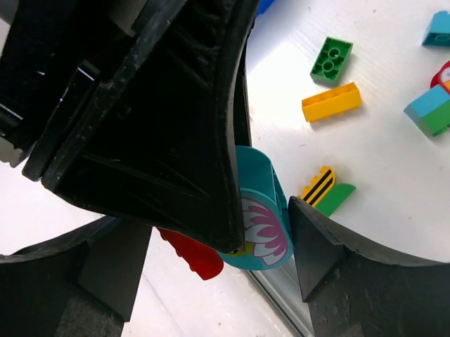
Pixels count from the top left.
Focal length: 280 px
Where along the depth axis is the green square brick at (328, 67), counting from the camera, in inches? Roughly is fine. 13 inches.
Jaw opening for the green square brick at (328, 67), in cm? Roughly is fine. 3 centimeters.
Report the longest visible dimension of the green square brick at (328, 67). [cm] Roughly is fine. 5 centimeters.
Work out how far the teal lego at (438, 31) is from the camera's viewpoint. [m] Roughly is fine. 0.27 meters.
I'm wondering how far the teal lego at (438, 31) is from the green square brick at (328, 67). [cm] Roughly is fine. 11 centimeters.
